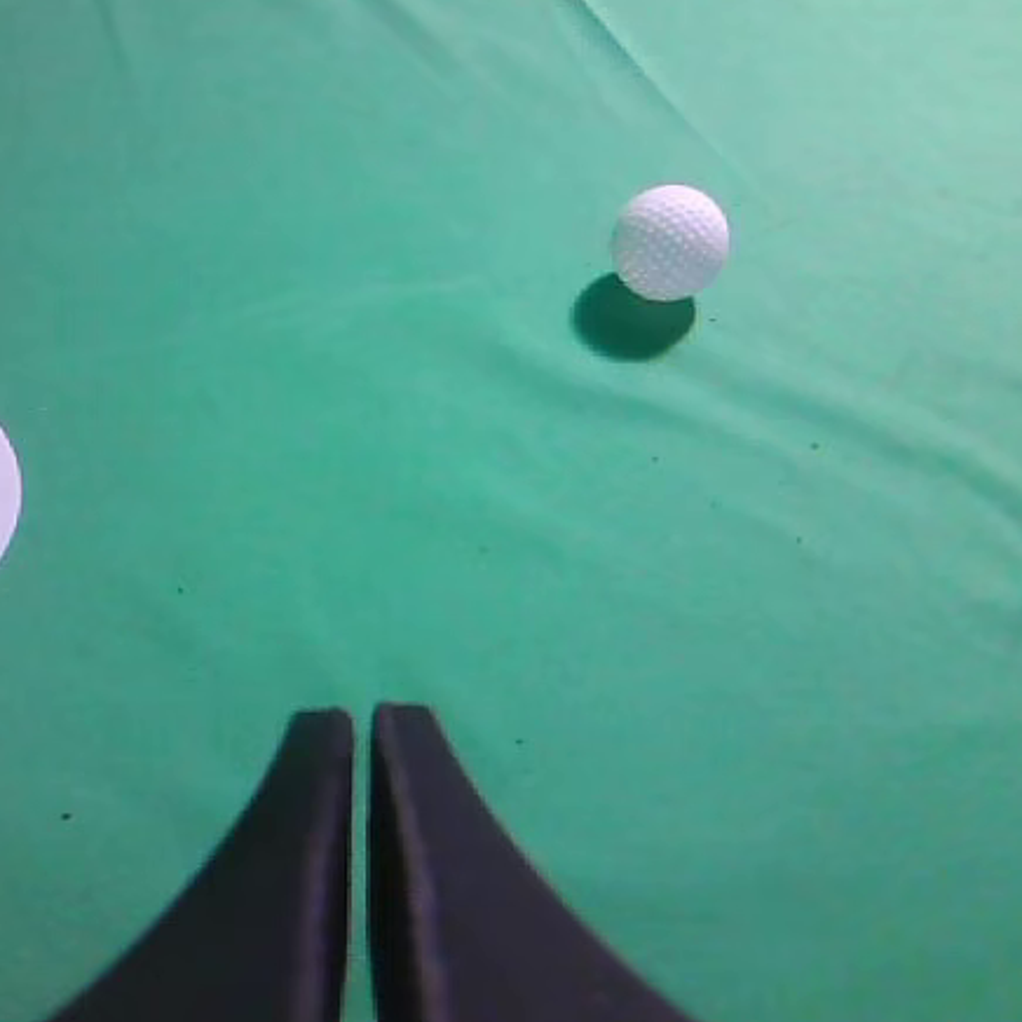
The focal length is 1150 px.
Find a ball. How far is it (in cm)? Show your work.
Pixel: (671, 240)
Endpoints: (612, 243), (727, 243)
Size in the image = 727 - 612 = 115 px
Real size ≈ 3.8 cm
Depth = focal length * real size / size in the image = 1150 * 3.8 / 115 = 38.0 cm
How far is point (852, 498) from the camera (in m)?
0.36
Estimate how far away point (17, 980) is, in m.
0.26
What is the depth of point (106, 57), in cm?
51.8
